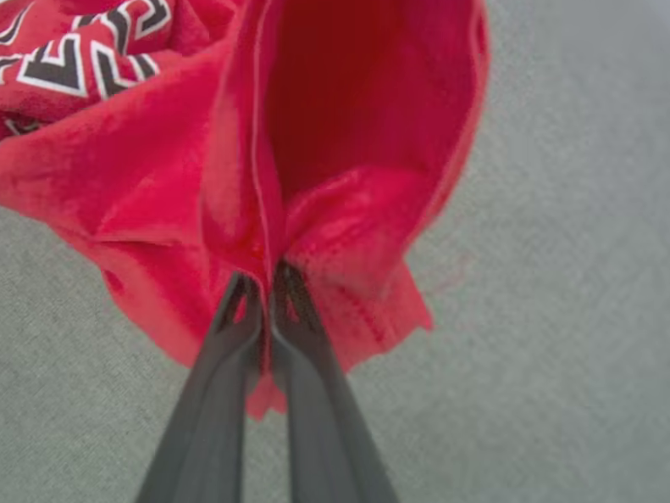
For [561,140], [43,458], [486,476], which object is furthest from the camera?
[561,140]

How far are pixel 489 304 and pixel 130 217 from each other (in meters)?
0.174

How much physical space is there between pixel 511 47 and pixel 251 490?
0.892 ft

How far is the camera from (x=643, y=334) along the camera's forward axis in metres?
0.243

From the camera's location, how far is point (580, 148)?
9.83 inches

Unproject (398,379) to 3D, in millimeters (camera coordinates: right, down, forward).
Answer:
(29, 61, 205)

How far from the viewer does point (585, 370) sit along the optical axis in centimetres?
23.1

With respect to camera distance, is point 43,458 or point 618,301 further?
point 618,301

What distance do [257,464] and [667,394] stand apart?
219mm

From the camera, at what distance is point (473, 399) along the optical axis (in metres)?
0.213

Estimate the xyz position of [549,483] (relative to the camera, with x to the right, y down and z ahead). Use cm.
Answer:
(10.4, 11.3, 21.8)

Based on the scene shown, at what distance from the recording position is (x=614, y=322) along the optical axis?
23.9 centimetres

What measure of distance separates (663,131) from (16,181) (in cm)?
33.8

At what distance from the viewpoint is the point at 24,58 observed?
13.7cm

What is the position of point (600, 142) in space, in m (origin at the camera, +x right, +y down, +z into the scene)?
(0.147, -0.061, 0.255)

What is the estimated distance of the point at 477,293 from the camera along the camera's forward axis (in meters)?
0.220

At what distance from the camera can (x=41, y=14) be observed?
145 mm

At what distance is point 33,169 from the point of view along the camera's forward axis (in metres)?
0.114

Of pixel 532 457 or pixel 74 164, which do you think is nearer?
pixel 74 164

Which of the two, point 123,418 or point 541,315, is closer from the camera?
point 123,418

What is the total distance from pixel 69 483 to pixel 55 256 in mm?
106

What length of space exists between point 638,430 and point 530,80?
0.195 meters

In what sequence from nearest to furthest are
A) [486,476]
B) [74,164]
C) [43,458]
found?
[74,164] < [43,458] < [486,476]
